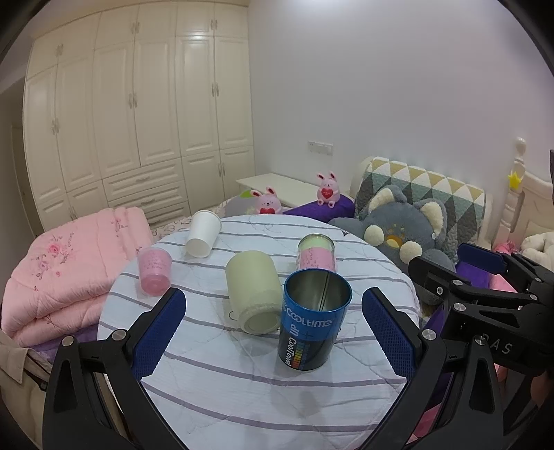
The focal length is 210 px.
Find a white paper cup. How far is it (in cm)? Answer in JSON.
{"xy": [206, 222], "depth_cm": 43.3}
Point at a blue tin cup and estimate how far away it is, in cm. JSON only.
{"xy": [318, 296], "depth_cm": 22.2}
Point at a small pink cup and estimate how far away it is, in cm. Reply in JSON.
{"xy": [154, 261], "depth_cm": 31.9}
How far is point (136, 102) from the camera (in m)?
1.31
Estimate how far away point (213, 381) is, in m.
0.19
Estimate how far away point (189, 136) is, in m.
1.74
